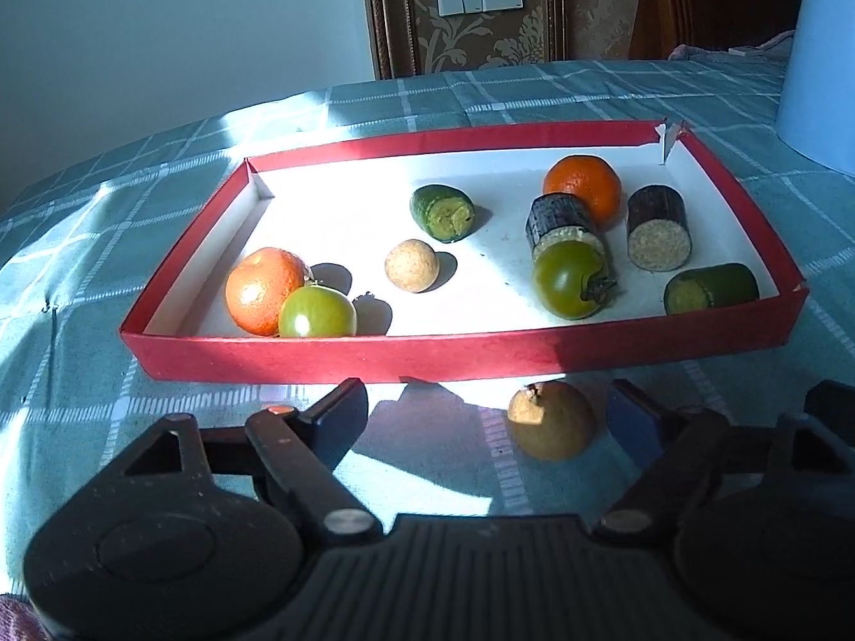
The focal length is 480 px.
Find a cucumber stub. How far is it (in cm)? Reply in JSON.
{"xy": [442, 211], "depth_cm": 25.3}
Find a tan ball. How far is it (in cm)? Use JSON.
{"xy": [410, 266], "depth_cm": 22.1}
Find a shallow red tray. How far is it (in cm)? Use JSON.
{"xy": [349, 358], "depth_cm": 17.4}
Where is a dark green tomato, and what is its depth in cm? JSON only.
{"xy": [573, 280], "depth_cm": 19.7}
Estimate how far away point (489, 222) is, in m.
0.280
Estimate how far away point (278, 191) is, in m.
0.323
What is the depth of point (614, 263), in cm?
24.4
